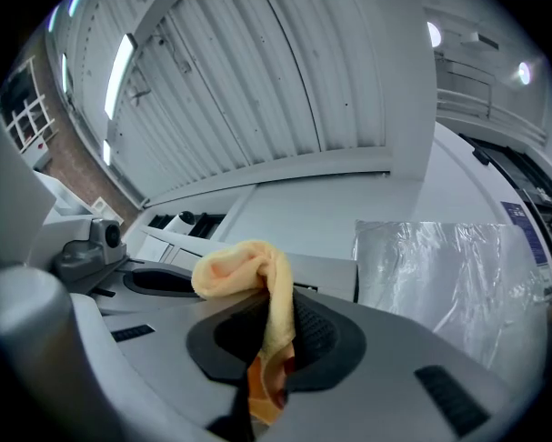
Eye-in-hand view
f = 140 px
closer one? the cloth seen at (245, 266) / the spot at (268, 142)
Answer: cloth seen at (245, 266)
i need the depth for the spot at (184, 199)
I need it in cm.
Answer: 197.9
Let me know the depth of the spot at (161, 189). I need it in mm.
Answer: 2629
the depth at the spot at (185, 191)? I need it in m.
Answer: 2.019
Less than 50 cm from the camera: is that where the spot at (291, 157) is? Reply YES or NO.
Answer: NO.
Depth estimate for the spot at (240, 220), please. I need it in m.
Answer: 1.039
